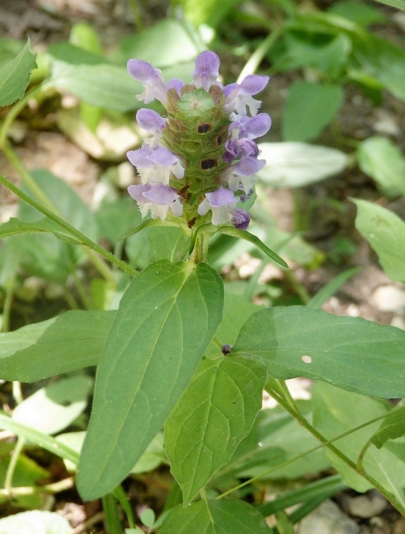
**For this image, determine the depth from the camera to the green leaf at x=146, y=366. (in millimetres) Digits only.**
138

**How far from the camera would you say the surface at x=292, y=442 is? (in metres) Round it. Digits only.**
0.20

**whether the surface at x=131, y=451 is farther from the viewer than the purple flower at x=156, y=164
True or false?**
false

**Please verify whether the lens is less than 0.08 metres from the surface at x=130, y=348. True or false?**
false

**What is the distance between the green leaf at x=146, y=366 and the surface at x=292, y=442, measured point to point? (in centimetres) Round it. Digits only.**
8

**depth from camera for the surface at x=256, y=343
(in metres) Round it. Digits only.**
0.16

